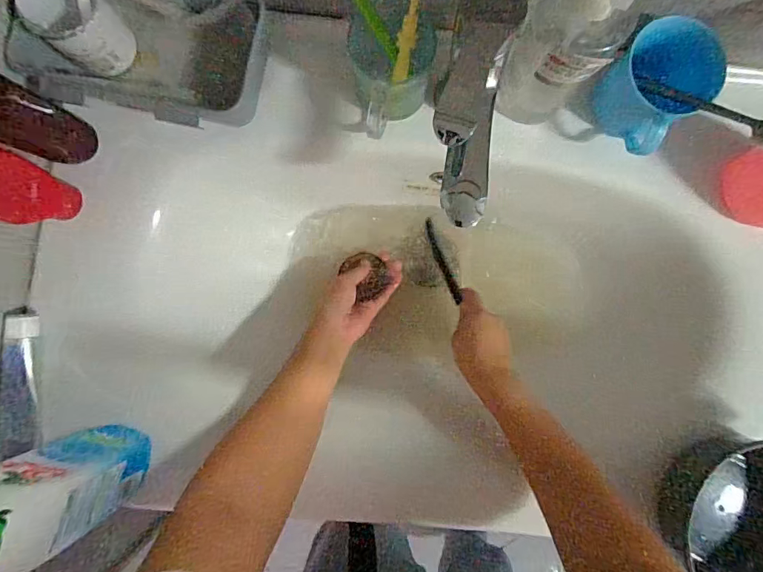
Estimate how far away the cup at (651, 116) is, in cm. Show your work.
Endpoints: (704, 23), (608, 136)
True span ~ 13.8 cm
Span in the image = sqrt((704 - 608)**2 + (136 - 23)**2) = 148 px
Focal length ~ 450 px
Distance = focal length * true span / span in the image = 450 * 13.8 / 148 = 42.0 cm
